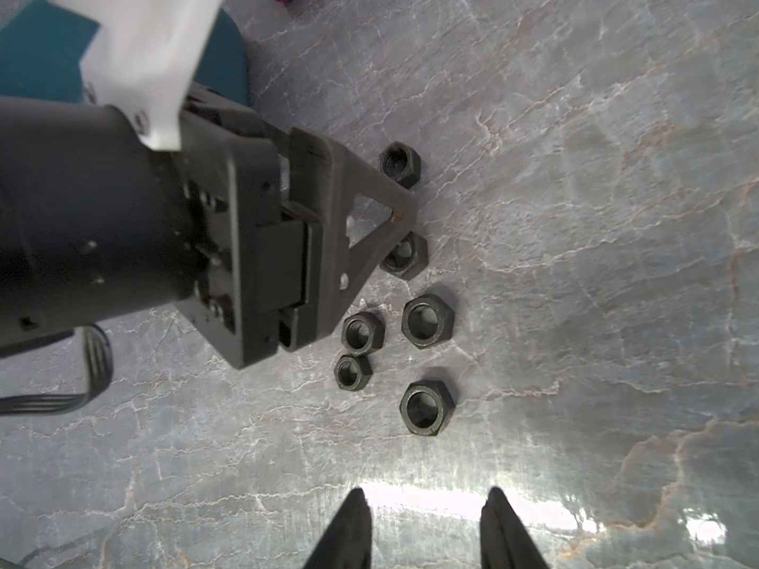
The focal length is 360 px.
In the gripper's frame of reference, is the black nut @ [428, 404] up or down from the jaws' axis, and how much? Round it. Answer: The gripper should go 3 centimetres down.
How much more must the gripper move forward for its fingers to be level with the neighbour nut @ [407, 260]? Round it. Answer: About 11 centimetres along the axis.
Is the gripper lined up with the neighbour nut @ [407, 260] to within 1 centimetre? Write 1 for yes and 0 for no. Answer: 0
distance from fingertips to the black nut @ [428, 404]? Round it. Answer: 9 centimetres.
